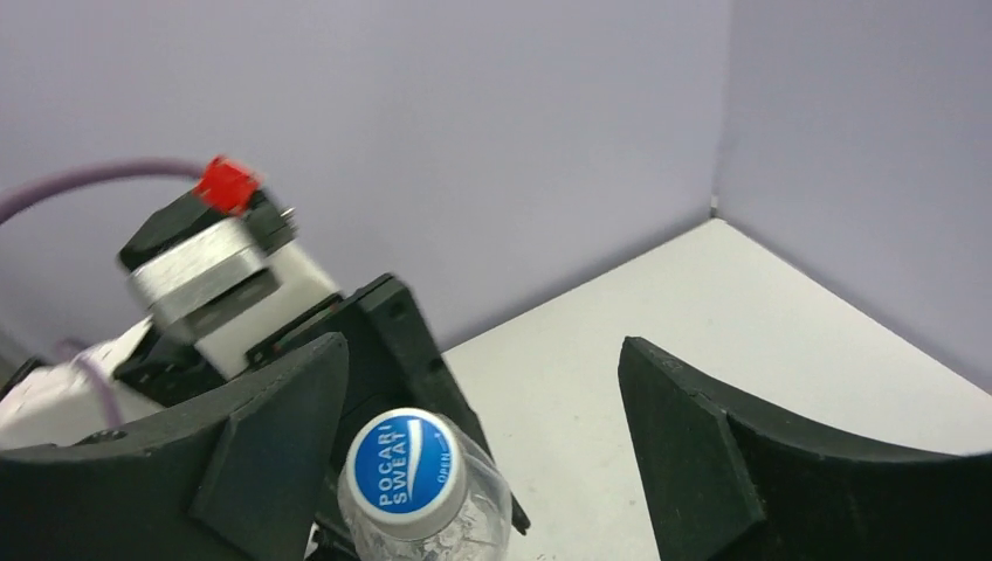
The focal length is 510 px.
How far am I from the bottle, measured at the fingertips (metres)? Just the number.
0.046
